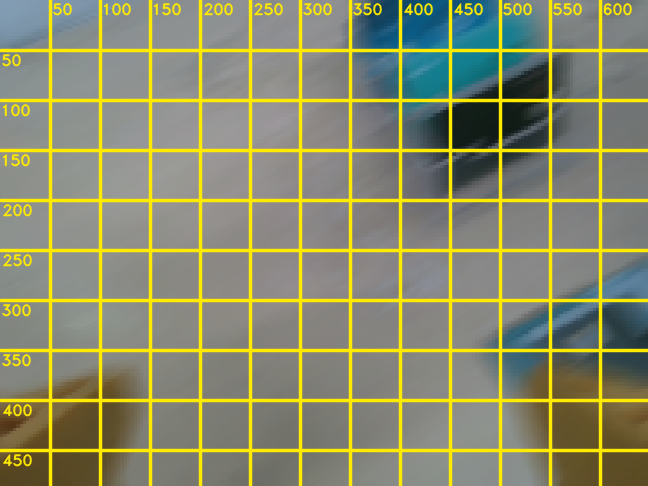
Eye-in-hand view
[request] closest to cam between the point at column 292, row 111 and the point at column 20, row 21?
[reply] point at column 292, row 111
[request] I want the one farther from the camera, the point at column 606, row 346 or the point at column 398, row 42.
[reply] point at column 398, row 42
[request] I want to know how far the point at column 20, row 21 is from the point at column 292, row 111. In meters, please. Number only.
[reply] 0.405
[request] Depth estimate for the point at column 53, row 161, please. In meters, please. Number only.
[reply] 0.316
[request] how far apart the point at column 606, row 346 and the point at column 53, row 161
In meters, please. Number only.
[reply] 0.396
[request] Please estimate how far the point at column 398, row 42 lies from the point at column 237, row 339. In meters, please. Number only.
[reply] 0.201
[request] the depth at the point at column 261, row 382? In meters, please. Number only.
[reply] 0.215
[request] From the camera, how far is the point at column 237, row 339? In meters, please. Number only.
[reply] 0.228
